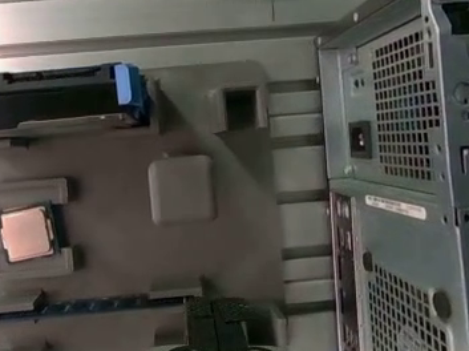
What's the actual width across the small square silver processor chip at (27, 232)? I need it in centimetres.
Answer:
3 cm wide.
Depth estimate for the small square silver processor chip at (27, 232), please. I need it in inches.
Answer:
The depth is 14 in.
